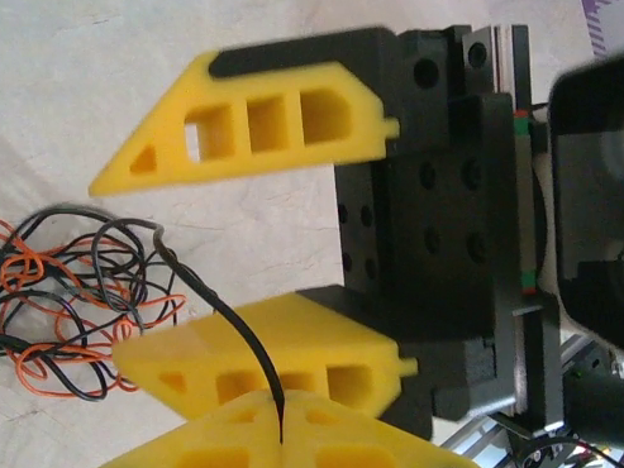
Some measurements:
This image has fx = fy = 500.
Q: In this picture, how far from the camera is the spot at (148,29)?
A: 0.271 m
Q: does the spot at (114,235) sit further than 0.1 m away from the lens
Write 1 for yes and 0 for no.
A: 1
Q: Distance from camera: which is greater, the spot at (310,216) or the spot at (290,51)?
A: The spot at (310,216)
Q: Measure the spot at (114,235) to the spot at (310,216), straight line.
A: 0.130 m
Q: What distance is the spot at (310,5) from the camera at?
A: 0.347 m
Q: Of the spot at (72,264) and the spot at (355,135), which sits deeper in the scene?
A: The spot at (72,264)
